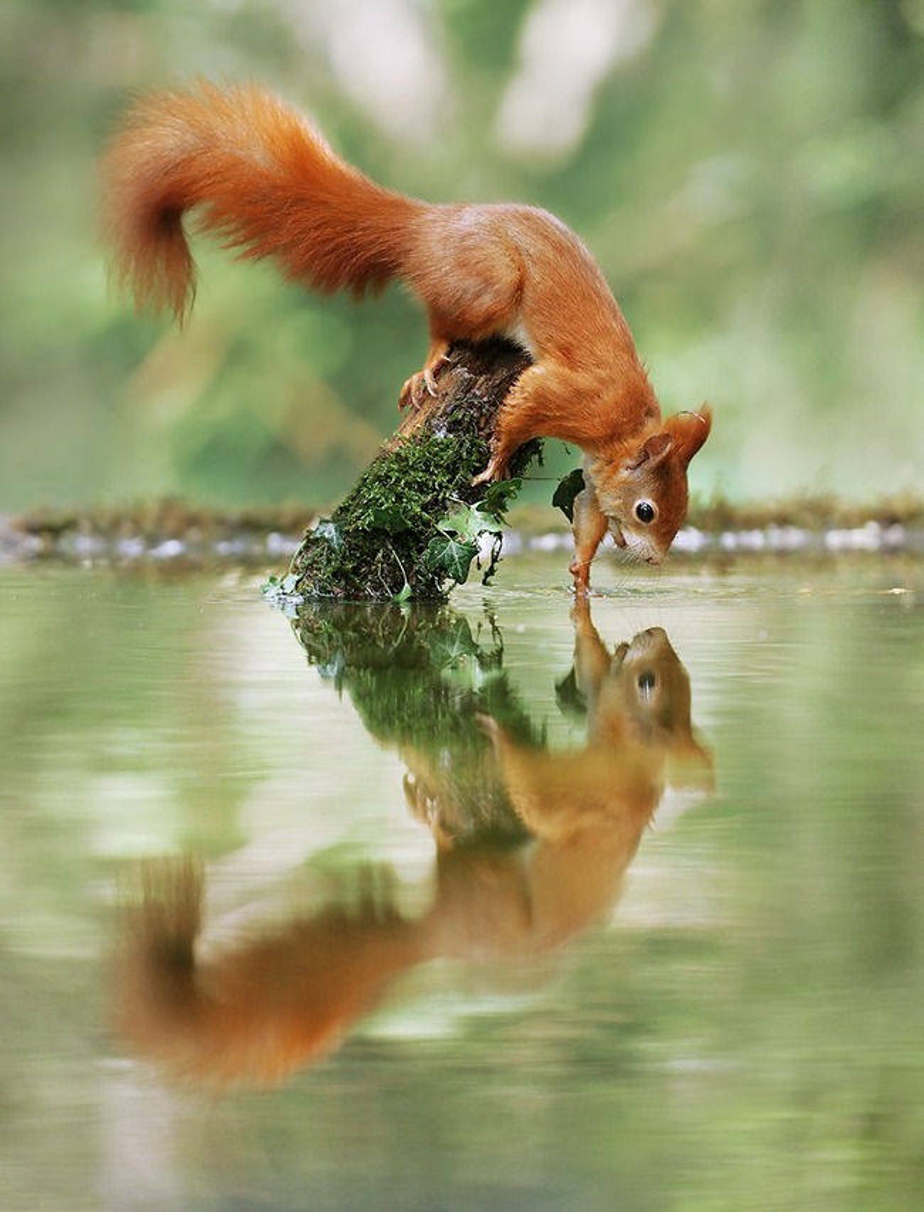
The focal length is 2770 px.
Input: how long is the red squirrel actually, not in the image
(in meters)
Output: around 0.4 m
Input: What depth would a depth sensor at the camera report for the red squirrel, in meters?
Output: around 1.5 m
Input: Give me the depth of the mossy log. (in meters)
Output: around 1.6 m
